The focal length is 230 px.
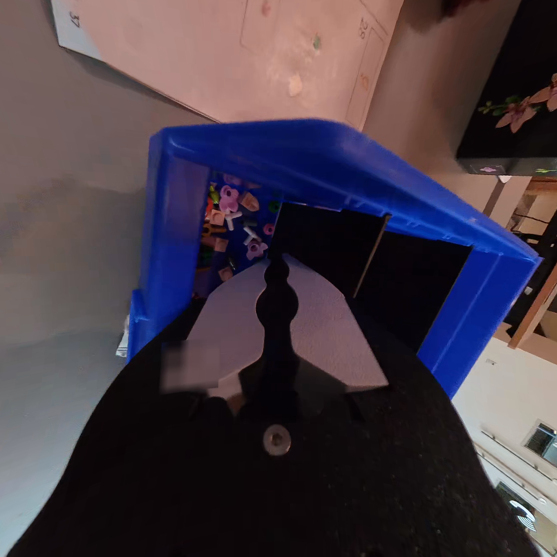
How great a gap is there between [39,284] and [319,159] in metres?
0.133

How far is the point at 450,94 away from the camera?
0.233m

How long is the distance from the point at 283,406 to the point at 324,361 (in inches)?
2.91

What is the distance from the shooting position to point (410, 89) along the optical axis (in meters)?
0.198

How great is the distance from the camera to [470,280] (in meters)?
0.228

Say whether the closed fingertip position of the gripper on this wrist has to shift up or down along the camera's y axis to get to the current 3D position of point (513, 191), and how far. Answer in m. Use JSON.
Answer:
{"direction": "up", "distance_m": 0.162}

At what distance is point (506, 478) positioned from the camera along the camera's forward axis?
3.254 m

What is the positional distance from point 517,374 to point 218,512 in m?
4.683

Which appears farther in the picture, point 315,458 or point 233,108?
point 233,108

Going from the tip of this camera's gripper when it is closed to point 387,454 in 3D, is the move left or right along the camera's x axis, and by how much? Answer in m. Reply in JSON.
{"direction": "right", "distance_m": 0.023}

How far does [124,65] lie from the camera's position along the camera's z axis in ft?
0.316

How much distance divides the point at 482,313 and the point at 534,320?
1.523 m

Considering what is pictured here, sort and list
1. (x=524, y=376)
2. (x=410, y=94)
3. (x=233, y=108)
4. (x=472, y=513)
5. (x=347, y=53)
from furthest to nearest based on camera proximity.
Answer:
1. (x=524, y=376)
2. (x=410, y=94)
3. (x=347, y=53)
4. (x=233, y=108)
5. (x=472, y=513)

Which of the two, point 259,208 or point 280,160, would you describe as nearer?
point 280,160

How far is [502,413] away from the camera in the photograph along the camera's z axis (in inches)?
129.06

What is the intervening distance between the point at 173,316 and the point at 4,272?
7.5 cm

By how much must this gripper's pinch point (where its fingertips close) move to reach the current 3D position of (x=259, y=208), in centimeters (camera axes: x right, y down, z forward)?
(-1.0, -3.3, 0.1)

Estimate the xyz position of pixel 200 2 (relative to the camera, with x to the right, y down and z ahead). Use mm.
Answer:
(-34, -122, 104)

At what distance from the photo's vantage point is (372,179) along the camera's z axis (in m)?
0.062

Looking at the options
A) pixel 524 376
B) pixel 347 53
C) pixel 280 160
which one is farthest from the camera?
pixel 524 376

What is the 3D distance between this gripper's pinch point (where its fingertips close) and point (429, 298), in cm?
11.9

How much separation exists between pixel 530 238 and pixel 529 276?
2126 mm

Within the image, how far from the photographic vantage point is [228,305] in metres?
0.091

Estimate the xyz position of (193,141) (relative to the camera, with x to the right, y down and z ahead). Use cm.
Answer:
(-2.4, -3.8, 6.5)

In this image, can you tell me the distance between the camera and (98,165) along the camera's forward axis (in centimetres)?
10.4

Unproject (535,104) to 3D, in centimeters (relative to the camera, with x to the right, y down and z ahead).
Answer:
(24.7, -16.7, 22.4)

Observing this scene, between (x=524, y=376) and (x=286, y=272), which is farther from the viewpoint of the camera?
(x=524, y=376)
